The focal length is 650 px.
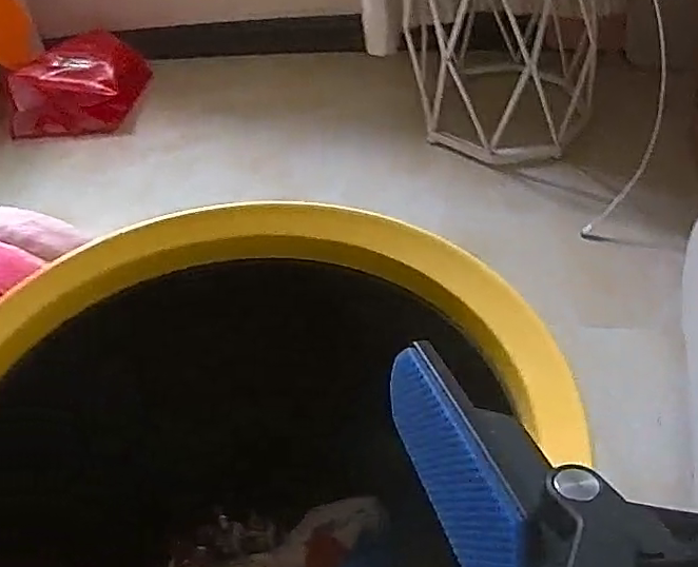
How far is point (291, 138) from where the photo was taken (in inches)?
50.39

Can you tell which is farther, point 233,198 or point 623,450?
point 233,198

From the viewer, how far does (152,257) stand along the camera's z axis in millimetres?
303

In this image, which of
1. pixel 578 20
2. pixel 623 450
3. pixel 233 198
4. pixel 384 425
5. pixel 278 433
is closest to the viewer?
pixel 384 425

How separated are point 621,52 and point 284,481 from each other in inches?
50.19

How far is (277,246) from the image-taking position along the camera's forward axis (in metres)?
0.31

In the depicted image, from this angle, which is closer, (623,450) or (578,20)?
(623,450)

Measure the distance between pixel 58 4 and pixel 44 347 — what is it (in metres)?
1.56

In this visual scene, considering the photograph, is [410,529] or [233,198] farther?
[233,198]

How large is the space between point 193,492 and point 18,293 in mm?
188

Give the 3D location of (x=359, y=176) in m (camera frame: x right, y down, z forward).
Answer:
(0.020, -0.192, 1.168)

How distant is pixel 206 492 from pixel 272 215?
0.666 feet

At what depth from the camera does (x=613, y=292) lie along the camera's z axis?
907 millimetres

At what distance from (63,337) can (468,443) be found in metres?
0.25

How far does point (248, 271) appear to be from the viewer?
313 mm

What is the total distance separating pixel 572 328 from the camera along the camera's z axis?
879 millimetres

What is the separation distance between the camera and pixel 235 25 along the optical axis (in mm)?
1490

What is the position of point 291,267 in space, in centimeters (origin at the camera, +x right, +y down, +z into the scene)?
(-2.7, -0.8, 31.0)

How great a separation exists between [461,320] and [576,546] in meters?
0.20

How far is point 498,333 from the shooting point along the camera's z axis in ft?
0.83

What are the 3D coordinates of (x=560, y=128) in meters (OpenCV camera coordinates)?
(0.401, -0.267, 1.132)

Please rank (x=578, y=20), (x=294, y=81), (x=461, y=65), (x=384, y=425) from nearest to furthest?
1. (x=384, y=425)
2. (x=578, y=20)
3. (x=461, y=65)
4. (x=294, y=81)

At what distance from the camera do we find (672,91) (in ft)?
3.97
